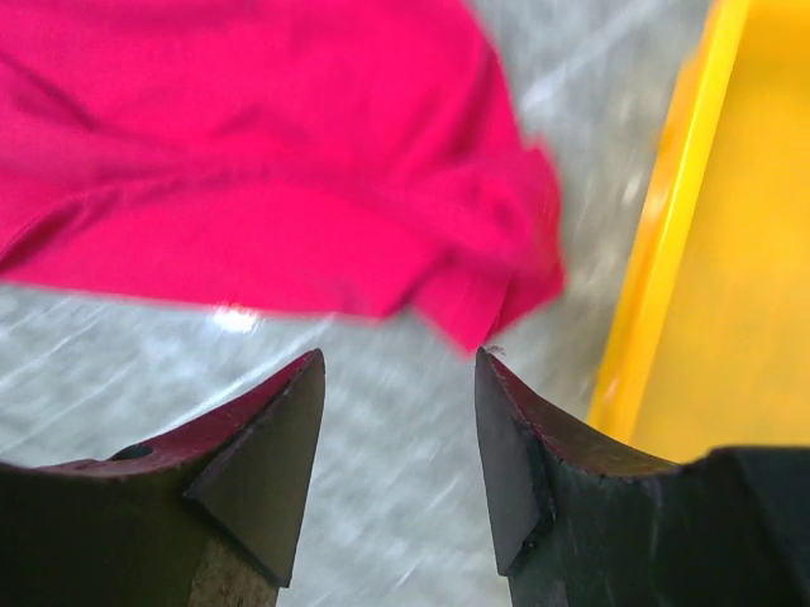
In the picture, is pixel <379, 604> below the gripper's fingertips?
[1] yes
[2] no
1
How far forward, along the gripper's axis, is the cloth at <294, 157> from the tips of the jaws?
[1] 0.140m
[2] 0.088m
1
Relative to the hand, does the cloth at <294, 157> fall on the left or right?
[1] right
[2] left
2
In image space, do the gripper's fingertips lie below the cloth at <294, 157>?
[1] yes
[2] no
1
